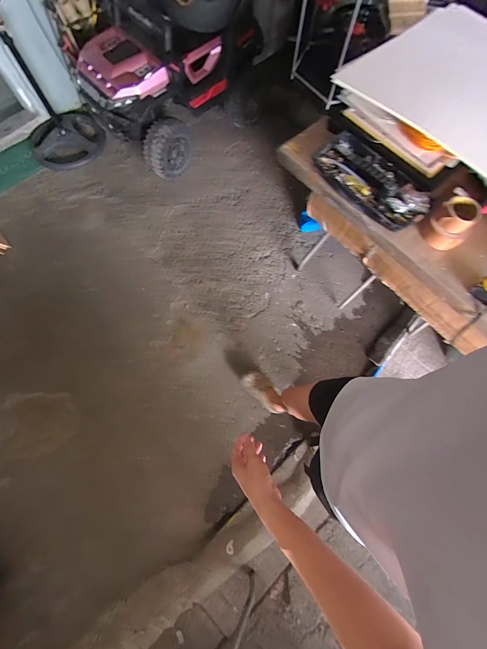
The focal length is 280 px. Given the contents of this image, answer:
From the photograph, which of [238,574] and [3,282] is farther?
[3,282]

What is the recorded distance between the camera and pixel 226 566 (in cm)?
117.6

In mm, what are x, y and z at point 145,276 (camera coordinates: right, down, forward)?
(-549, -270, 1582)

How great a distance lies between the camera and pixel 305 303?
156.5 centimetres

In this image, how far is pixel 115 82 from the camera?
53.28 inches

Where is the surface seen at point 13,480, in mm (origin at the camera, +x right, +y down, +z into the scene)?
(-1061, 720, 1301)

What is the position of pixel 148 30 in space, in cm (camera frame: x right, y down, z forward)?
(-45.1, -140.2, 133.7)

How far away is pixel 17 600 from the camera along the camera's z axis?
109.0 cm

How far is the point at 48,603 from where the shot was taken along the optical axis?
1148 millimetres

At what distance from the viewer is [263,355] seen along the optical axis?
146.8cm

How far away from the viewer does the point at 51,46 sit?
1.607 metres

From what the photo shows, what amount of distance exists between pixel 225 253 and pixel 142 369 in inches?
30.88

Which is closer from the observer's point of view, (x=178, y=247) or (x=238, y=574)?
(x=238, y=574)

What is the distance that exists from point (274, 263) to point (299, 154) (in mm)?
784

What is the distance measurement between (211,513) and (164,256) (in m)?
1.313

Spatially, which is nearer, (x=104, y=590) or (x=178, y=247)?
(x=104, y=590)

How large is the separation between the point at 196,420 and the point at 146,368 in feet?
1.188

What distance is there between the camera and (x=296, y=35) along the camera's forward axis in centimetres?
206.2

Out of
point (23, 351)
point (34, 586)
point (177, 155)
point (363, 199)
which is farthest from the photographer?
point (177, 155)

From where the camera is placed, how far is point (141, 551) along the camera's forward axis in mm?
1253

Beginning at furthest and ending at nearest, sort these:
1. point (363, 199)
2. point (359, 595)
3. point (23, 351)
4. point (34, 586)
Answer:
point (23, 351) → point (34, 586) → point (363, 199) → point (359, 595)

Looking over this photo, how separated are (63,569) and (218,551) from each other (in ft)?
2.192

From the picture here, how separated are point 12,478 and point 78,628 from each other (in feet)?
2.196
